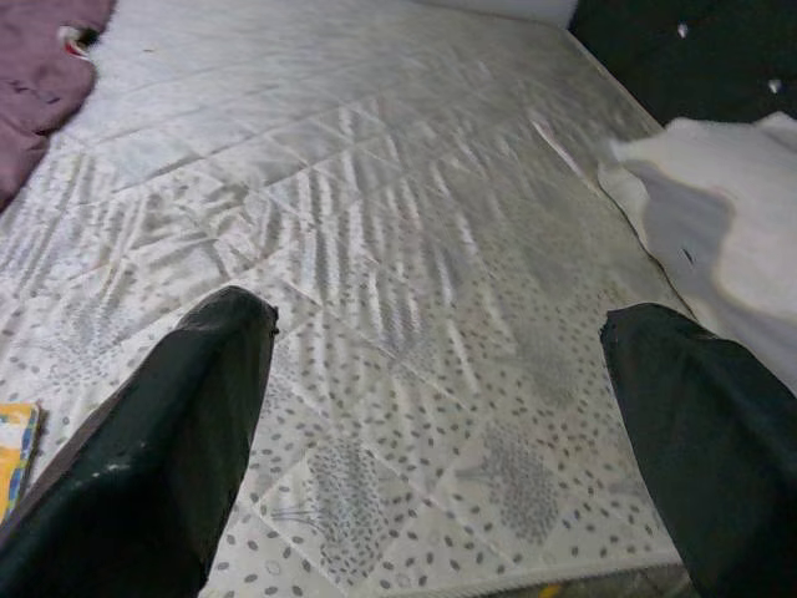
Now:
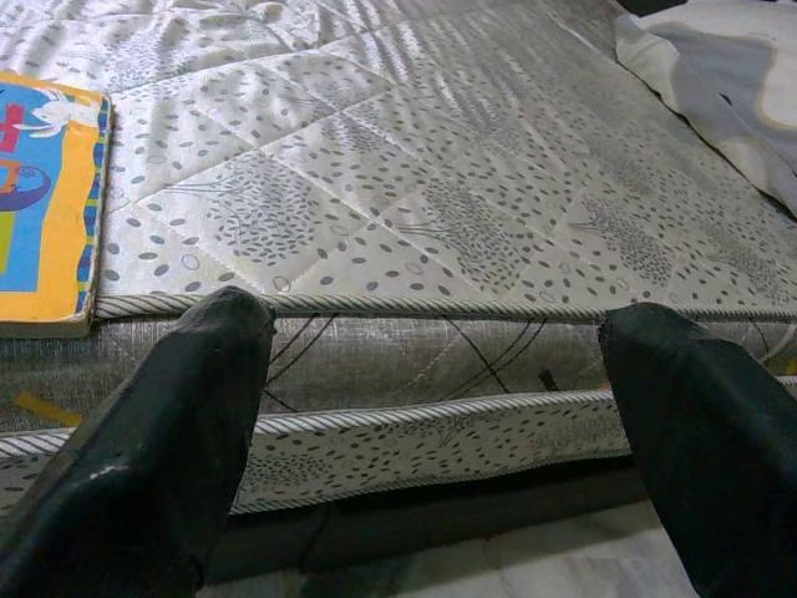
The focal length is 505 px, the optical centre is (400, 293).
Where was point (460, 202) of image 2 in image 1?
[344, 465]
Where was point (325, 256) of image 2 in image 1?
hidden
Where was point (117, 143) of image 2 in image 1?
[39, 453]
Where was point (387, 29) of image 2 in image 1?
[336, 219]
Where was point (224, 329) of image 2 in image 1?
on the gripper
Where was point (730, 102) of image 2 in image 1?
[692, 262]
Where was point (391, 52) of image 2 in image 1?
[330, 256]
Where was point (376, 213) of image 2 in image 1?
[255, 499]
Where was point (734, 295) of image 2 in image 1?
[625, 541]
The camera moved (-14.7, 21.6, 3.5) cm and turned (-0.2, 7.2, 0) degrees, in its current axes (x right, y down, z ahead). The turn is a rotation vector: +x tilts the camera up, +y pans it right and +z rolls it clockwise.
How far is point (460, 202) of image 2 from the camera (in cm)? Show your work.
Same point in image 1: (344, 465)
Lens distortion: small
With the camera's turn undone = (344, 465) rotated by (0.2, -7.2, 0) degrees = (279, 467)
Disparity in y = 467 - 202 = 265 px
Pixels from centre = 467 - 293 = 174 px
Depth = (focal length * move down - pixels from centre * move ahead) / disparity = (505 * 21.6 - 174 * 3.5) / 265 = (10908 - 609) / 265 = 10299 / 265 = 38.9 cm
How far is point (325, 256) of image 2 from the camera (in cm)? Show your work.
Same point in image 1: hidden, so can't triangulate
Depth ≈ 30.3 cm
